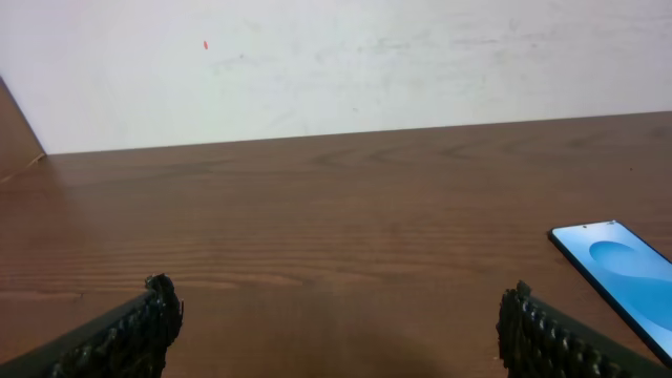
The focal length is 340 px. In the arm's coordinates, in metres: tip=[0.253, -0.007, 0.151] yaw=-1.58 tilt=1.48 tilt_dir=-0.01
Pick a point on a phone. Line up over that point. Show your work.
Phone: pixel (620, 273)
Spot straight below the gripper: below the picture
Gap right in the picture ≈ 0.239 m
Gap up in the picture ≈ 0.150 m
Picture right, in the arm's axes = (cos(yaw), sin(yaw)) = (cos(-1.58), sin(-1.58)) = (-0.009, -1.000)
Picture up, in the arm's axes = (-sin(yaw), cos(yaw)) = (1.000, -0.009)
Move = gap right × picture right + gap up × picture up = 0.239 × (-0.009, -1.000) + 0.150 × (1.000, -0.009) = (0.148, -0.240) m
New position = tip + move = (0.253, -0.007) + (0.148, -0.240) = (0.401, -0.247) m
Distance to move = √(0.148² + (-0.240)²) = 0.282 m
Already lined up (within 0.02 m)? 0.282 ≥ 0.02, so no
